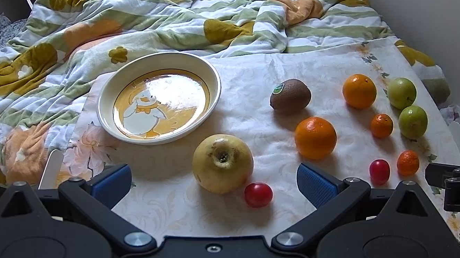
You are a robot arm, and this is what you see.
For this image, determine the depth of the duck plate at column 158, row 103. In m, please. Round it.
Answer: 0.40m.
Given the floral cloth at column 248, row 79 and the yellow apple at column 223, row 164, return the one closer to the camera.
Answer: The yellow apple.
Estimate how far the yellow apple at column 223, row 164 lies from the duck plate at column 158, row 103 in the physical scene. In m, please. Round it.
Answer: 0.18m.
Width across the cherry tomato at column 258, row 194, please. In m, please. Round it.
Answer: 0.03m.
